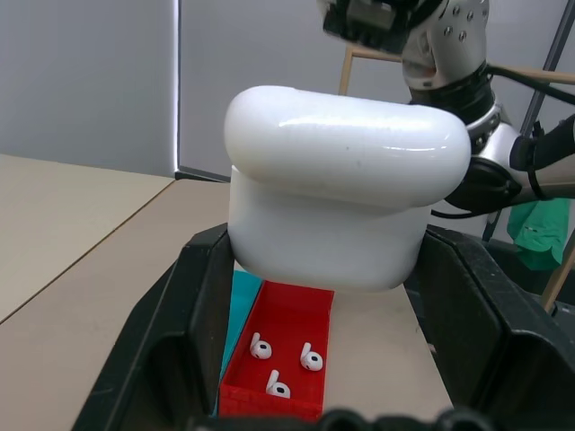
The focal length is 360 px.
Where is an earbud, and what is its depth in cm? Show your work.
Position in the image: (260, 349)
Endpoints: (251, 340), (268, 357)
Apparent span = √((268 − 251)² + (357 − 340)²) = 24 px
True span ≈ 2.1 cm
Depth = focal length × true span / apparent span = 360 × 2.1 / 24 = 31.5 cm
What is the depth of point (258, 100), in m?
0.073
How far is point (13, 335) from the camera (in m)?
0.288
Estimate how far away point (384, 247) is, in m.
0.088
